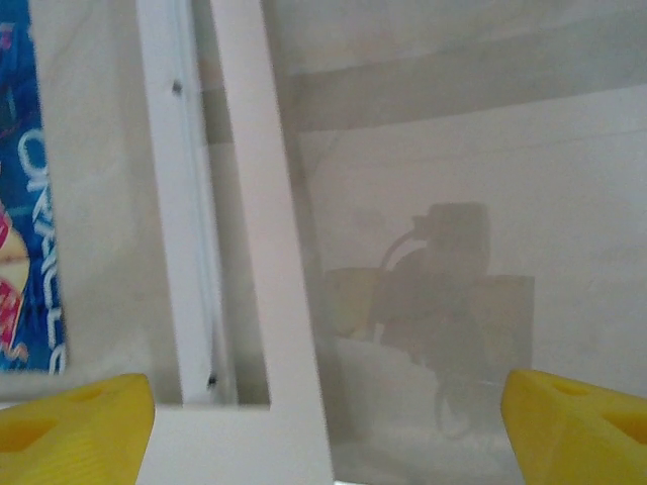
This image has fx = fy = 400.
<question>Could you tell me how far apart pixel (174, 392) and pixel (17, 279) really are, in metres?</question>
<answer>0.135 metres</answer>
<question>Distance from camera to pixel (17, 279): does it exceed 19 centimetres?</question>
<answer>Yes</answer>
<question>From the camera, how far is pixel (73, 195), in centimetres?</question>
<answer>Its depth is about 24.4 centimetres.</answer>
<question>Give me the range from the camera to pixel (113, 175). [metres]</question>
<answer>Close to 0.234 metres.</answer>
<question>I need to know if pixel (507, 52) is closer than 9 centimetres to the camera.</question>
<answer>No</answer>
